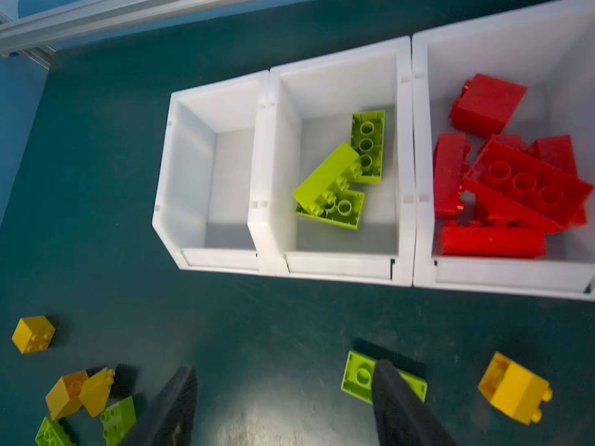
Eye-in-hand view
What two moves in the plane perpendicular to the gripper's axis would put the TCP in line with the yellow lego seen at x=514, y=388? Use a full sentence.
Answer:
In the gripper frame, pointing the fingers straight at the yellow lego seen at x=514, y=388 calls for a shift of 16.3 cm right and 8.8 cm down.
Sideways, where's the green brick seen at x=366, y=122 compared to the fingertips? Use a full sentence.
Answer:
The arm's lateral step to align the jaws with the green brick seen at x=366, y=122 is 8.5 cm right.
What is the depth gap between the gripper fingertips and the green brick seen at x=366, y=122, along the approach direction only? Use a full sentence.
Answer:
The along-axis distance from the fingertips to the green brick seen at x=366, y=122 works out to 22.0 cm.
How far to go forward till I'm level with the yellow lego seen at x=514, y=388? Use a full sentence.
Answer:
Counting only the direction the gripper points, the yellow lego seen at x=514, y=388 is ahead of the jaw tips by 6.5 cm.
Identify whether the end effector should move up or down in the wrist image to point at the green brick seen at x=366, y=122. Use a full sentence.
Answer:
As shown by the wrist cam, the gripper reaches the green brick seen at x=366, y=122 in aim by moving up.
